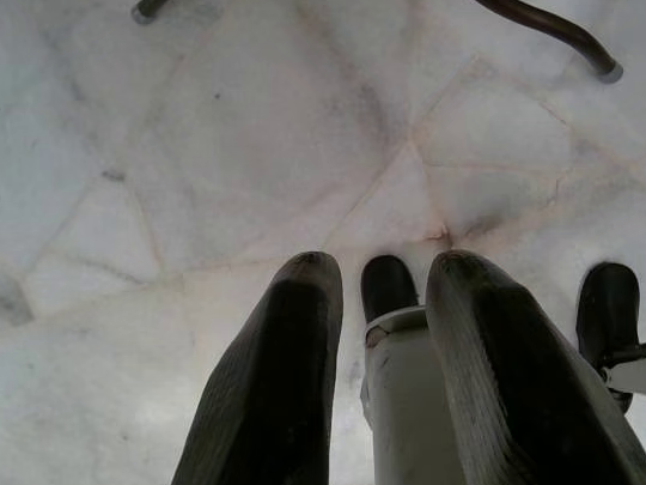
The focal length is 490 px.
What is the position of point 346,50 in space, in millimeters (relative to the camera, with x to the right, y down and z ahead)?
(32, -260, 653)

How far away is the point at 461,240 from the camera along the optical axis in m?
0.64

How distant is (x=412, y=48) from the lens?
64.4 centimetres

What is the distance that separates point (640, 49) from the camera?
2.017 feet

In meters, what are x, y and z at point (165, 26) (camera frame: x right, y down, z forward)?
(-0.218, -0.300, 0.680)

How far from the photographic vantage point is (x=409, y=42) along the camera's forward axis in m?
0.64

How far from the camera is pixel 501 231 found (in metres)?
0.63

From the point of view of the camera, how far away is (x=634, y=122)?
0.62m

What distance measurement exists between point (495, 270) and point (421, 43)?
0.63 metres

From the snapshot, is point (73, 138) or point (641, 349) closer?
point (641, 349)

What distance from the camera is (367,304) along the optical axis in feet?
2.01

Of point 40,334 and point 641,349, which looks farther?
point 40,334

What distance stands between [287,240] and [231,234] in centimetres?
7.7

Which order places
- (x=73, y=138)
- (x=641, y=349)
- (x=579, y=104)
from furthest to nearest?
(x=73, y=138) > (x=579, y=104) > (x=641, y=349)

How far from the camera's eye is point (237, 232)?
0.67 meters

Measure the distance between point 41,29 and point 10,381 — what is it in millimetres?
500

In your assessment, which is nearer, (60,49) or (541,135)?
(541,135)

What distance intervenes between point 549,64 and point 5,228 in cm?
78.5

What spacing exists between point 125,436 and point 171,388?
9.6 centimetres

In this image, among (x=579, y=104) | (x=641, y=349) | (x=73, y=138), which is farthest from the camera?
(x=73, y=138)

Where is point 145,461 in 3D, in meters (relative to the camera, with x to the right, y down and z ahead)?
(-0.244, 0.302, 0.686)

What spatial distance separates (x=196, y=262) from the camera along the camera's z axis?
0.67 metres
